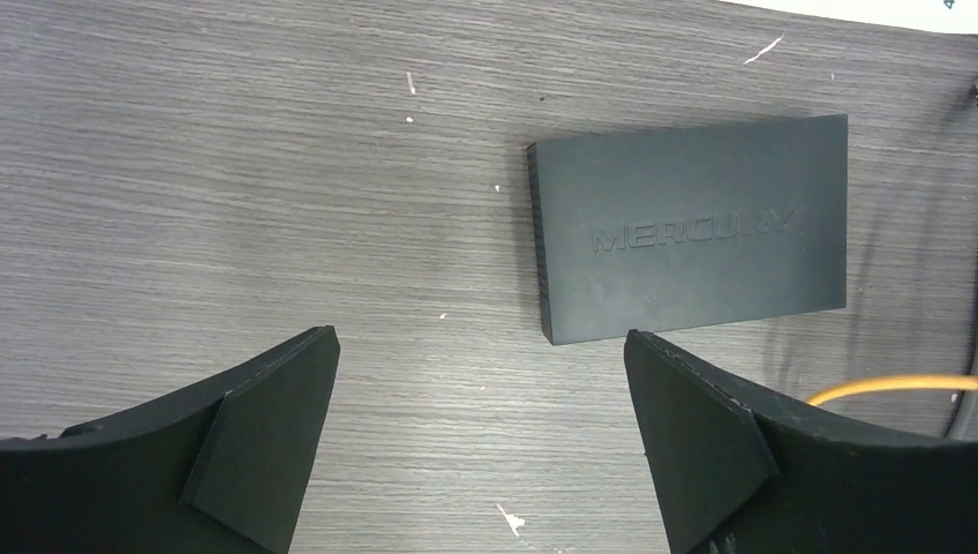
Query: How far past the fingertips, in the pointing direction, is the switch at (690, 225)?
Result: 94 mm
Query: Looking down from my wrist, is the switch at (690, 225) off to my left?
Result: no
